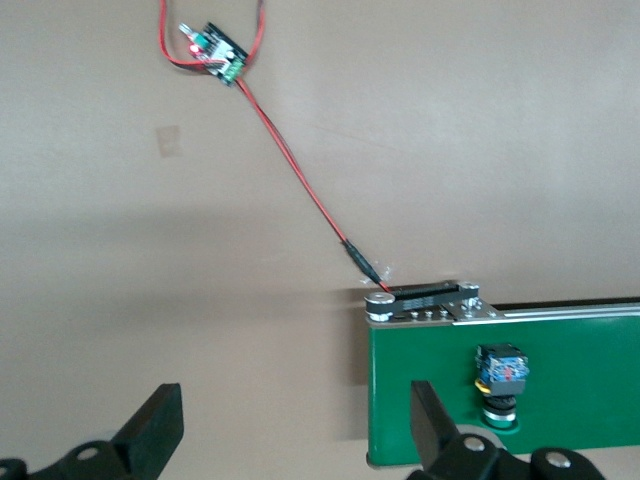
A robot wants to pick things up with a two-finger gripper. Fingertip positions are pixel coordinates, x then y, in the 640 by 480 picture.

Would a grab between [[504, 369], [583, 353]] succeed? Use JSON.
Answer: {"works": false, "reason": "finger_hits_object"}

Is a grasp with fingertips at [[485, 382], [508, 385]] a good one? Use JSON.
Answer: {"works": false, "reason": "too_narrow"}

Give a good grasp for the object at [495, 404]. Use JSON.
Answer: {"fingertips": [[462, 374], [536, 373]]}

